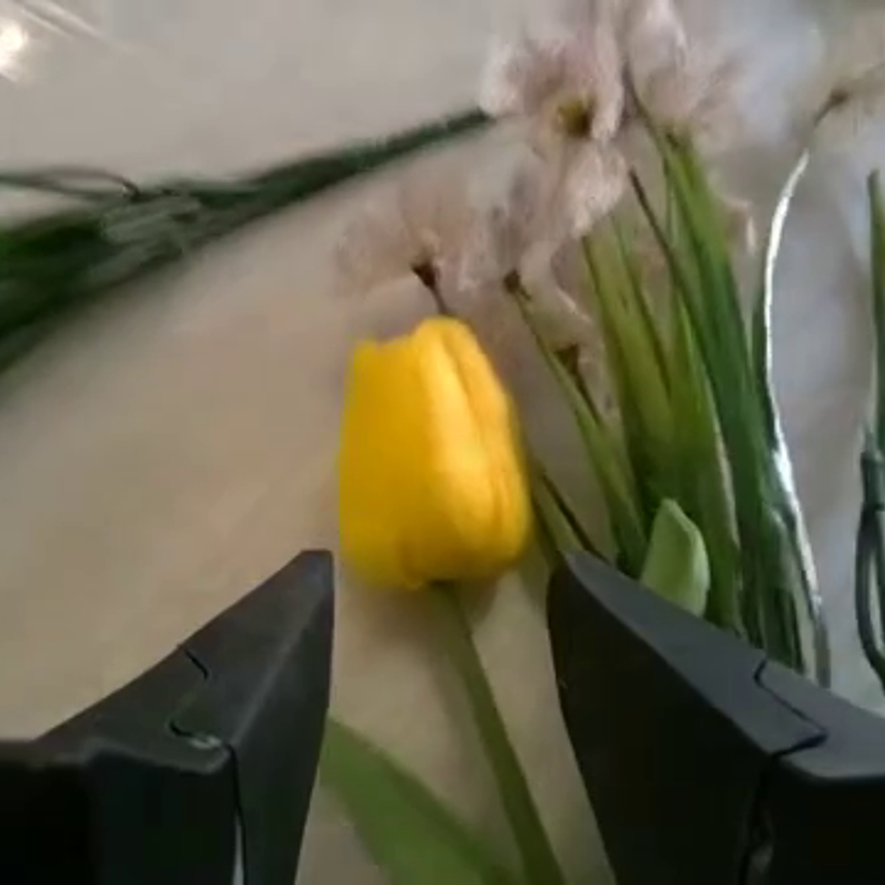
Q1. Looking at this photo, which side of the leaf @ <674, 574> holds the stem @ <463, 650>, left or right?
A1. left

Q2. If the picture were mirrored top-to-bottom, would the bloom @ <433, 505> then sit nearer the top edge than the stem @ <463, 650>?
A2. no

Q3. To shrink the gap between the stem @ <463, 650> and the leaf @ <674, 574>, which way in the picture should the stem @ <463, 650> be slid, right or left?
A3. right

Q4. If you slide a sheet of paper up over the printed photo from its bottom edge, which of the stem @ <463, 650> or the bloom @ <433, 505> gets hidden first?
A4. the stem

